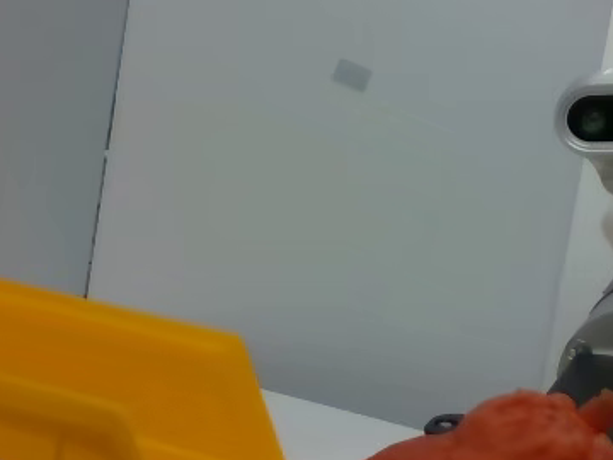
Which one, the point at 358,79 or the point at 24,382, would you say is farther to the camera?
the point at 358,79

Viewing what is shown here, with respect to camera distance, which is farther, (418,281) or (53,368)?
(418,281)

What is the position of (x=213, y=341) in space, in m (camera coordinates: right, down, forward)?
(-0.045, 0.055, 0.509)

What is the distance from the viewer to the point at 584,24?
88.1 centimetres

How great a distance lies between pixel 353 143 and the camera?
0.893 meters

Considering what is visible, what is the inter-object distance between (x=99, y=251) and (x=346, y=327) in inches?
8.94

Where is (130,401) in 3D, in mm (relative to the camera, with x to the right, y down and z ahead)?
(-88, 86, 518)

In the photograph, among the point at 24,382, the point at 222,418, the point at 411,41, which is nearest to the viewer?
the point at 24,382

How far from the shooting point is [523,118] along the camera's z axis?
2.925ft

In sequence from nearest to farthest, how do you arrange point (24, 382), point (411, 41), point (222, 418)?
point (24, 382) → point (222, 418) → point (411, 41)

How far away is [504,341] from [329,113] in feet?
0.818

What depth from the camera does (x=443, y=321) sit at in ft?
3.008

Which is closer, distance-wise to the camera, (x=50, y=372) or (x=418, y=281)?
(x=50, y=372)

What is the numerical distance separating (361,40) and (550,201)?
211 millimetres

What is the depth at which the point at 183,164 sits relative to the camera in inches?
35.19

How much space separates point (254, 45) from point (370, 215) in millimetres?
177

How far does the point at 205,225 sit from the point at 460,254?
22.2 centimetres

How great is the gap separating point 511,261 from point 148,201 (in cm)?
31.7

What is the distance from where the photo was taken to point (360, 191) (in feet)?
2.950

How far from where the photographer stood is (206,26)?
876 mm

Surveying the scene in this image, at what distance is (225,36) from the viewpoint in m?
0.877

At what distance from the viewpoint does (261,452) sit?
0.508 m

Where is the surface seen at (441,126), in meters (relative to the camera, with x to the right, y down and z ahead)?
(0.115, -0.088, 0.891)
